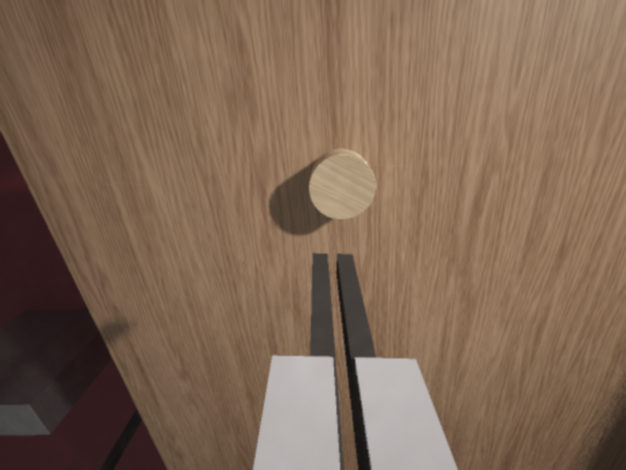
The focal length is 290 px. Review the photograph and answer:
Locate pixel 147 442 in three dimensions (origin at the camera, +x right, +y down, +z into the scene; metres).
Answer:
(-0.912, 1.141, 1.611)

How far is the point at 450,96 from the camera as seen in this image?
0.840ft

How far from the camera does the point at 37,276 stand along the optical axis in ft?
3.829

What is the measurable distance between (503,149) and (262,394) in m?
0.428

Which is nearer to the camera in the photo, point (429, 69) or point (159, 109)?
point (429, 69)

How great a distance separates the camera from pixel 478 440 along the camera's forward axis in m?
0.453

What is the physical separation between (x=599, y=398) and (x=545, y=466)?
167 mm

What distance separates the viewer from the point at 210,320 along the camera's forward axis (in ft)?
1.214

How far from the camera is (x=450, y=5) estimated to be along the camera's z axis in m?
0.230

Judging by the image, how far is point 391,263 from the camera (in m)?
0.328

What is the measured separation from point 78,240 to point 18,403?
0.896m

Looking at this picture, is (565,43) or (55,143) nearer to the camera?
(565,43)

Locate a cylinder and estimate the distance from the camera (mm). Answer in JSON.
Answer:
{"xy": [341, 184], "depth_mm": 259}

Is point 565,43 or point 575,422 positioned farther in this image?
point 575,422

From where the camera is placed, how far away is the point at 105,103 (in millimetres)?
267

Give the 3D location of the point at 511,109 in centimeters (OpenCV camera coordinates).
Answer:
(17.6, -11.1, 25.9)

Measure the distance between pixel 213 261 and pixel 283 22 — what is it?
24.1 cm

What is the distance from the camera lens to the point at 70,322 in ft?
3.762
